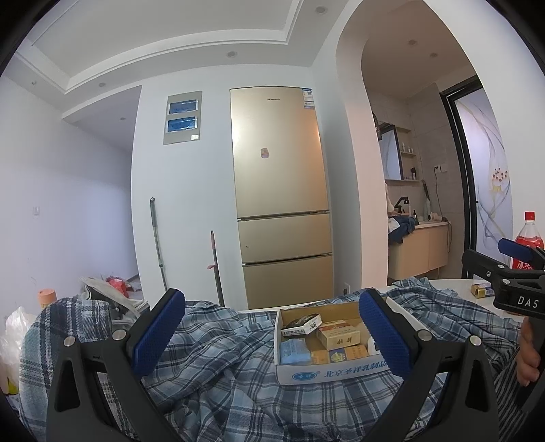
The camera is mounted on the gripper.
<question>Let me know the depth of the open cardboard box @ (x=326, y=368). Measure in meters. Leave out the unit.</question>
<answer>0.2</answer>
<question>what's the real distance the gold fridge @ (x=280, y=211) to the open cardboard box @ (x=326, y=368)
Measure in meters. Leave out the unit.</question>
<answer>1.0</answer>
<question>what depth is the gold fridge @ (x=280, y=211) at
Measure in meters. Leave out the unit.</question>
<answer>1.1</answer>
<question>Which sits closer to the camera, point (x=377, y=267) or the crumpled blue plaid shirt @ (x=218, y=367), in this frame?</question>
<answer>crumpled blue plaid shirt @ (x=218, y=367)</answer>
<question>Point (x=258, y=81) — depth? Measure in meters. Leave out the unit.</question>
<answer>1.6</answer>
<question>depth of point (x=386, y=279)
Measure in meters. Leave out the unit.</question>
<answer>1.4</answer>
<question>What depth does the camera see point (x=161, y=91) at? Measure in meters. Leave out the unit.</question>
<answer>1.5</answer>
